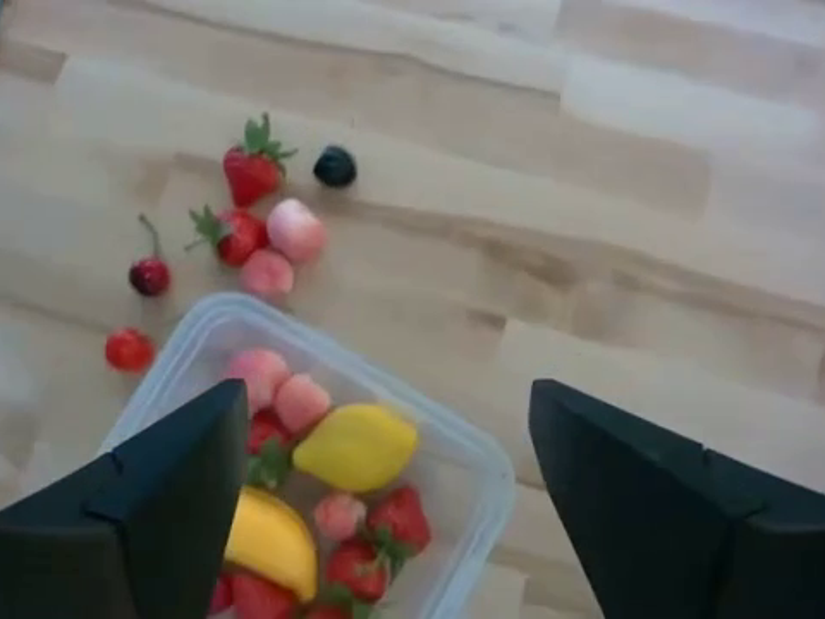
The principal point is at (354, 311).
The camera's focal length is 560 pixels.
> Please report the offset of the banana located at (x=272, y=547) from the fingertips as a signed x, y, z triple in cm along the camera axes x forward, y right, z down.
(16.2, -5.0, 9.7)
